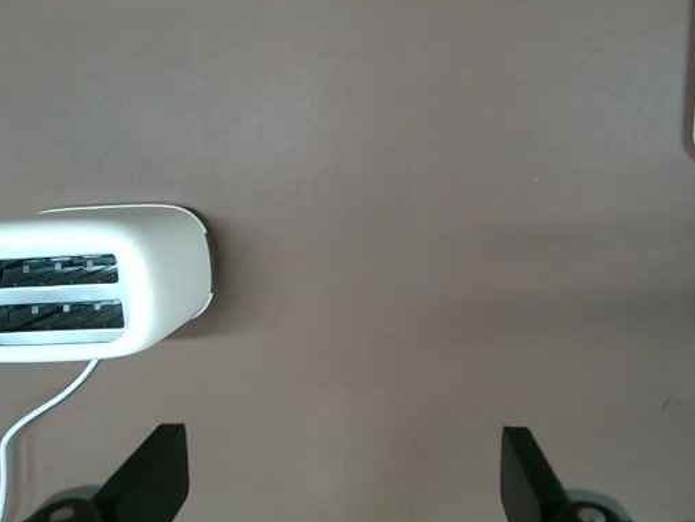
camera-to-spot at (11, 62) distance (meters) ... 0.61
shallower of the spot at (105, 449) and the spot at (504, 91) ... spot at (504, 91)
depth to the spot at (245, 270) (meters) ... 0.63
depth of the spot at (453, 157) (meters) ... 0.59
